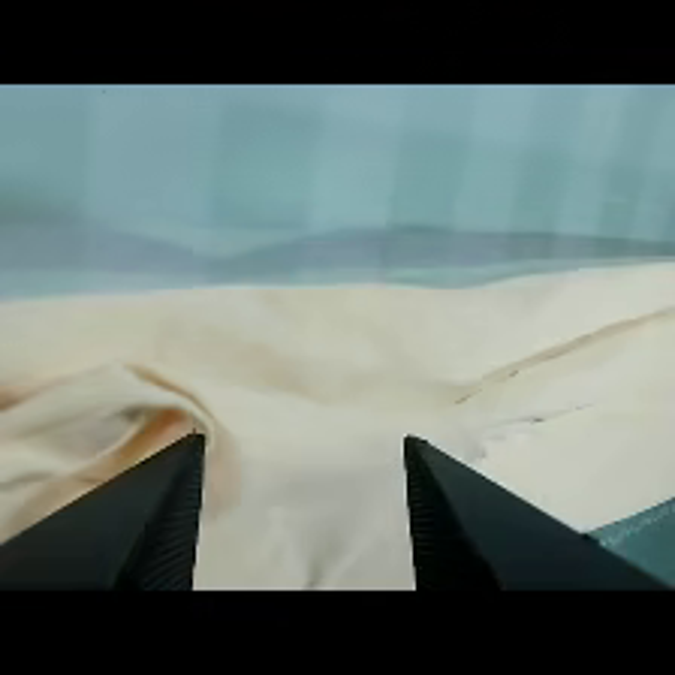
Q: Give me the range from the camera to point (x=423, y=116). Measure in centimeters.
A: 27.4 cm.
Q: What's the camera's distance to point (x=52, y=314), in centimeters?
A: 20.5 cm.
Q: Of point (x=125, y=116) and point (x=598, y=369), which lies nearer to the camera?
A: Point (x=125, y=116).
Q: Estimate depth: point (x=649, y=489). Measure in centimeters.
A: 52.1 cm.
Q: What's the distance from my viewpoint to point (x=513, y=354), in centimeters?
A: 36.0 cm.
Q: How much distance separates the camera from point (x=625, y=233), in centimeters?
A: 39.5 cm.
